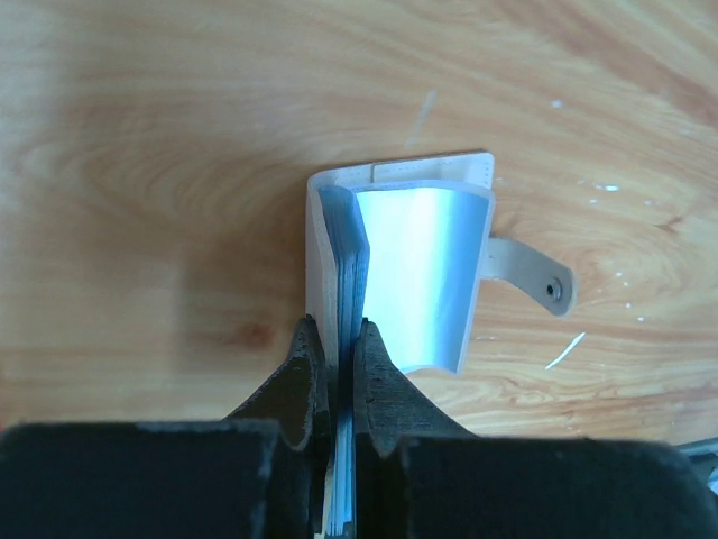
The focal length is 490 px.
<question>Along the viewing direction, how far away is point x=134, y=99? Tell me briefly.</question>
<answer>Looks like 13.6 centimeters.</answer>
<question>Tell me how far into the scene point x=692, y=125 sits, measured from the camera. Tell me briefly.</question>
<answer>26.5 centimeters from the camera.</answer>
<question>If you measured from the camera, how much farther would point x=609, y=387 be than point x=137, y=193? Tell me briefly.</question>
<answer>21.2 centimeters more distance.</answer>
